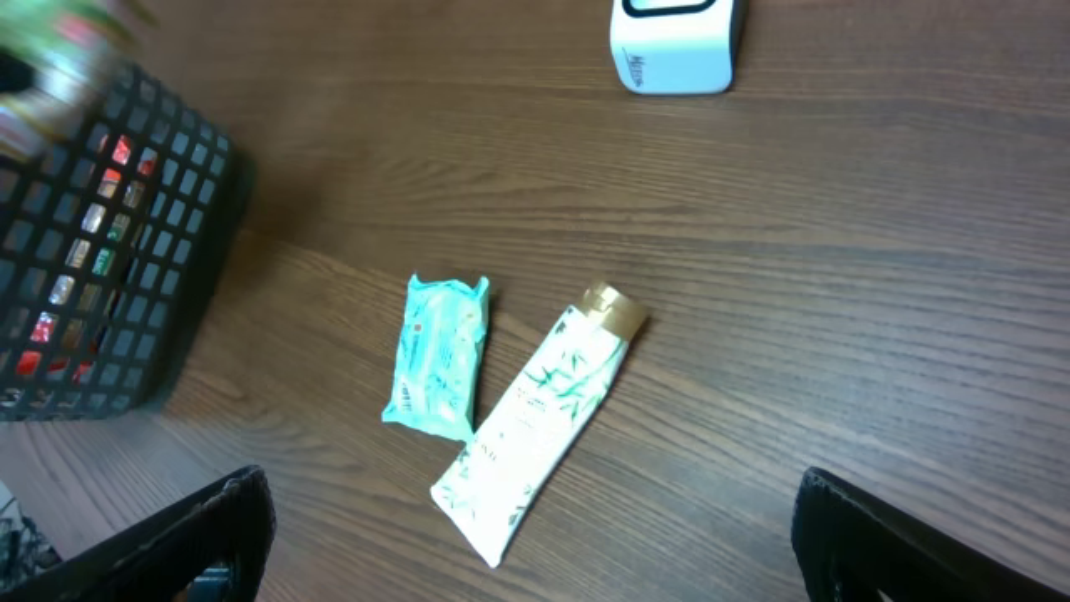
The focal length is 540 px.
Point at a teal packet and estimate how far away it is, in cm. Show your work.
Location: (447, 306)
Edges: (427, 431), (445, 282)
Apparent size = √((445 - 427)² + (431 - 282)²) = 150 px
Actual size ≈ 12.0 cm
Depth = focal length × actual size / apparent size = 540 × 12.0 / 150 = 43.2 cm
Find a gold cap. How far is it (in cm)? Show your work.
Location: (619, 315)
Edges: (585, 293), (638, 327)
Apparent size = √((638 - 585)² + (327 - 293)²) = 63 px
Actual size ≈ 4.3 cm
Depth = focal length × actual size / apparent size = 540 × 4.3 / 63 = 36.9 cm
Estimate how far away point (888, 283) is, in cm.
33.2
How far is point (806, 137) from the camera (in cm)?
38.1
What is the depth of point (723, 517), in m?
0.33
